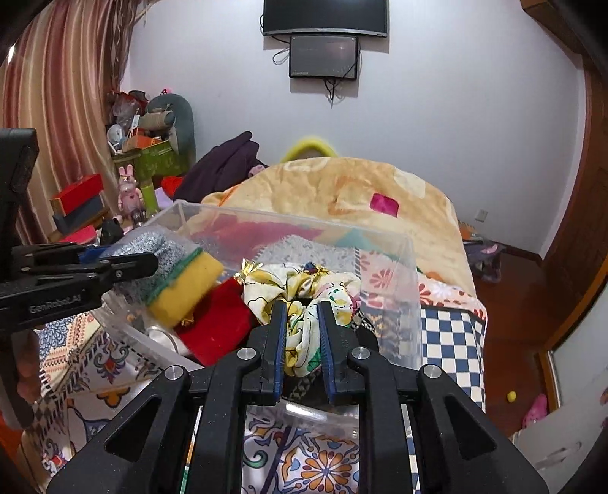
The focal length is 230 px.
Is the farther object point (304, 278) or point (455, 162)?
point (455, 162)

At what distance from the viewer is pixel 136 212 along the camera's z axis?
2.880ft

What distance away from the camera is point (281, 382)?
6.8cm

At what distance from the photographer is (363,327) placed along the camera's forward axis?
6.78 inches

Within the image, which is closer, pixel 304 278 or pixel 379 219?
pixel 304 278

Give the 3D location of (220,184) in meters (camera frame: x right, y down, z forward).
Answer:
(-0.261, -0.231, 0.752)

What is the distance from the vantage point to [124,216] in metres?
0.90

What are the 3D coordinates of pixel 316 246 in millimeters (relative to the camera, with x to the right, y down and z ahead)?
(18, -6, 223)

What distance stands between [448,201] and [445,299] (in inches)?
22.12

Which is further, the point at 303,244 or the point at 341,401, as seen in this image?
the point at 303,244

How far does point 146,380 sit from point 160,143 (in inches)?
63.73

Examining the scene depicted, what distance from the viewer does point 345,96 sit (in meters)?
1.15

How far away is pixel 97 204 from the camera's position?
81.9 centimetres

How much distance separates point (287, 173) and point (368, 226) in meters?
0.36

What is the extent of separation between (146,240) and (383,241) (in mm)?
208

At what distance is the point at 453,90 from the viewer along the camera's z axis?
903 mm

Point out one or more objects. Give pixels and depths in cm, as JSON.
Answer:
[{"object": "red pouch", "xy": [216, 323], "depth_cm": 15.6}, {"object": "floral fabric scrunchie", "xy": [304, 288], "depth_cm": 14.9}, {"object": "yellow-green sponge", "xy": [186, 281], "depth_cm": 16.4}, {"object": "screen", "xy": [322, 56], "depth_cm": 97.0}]

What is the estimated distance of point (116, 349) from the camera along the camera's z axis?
17.0cm
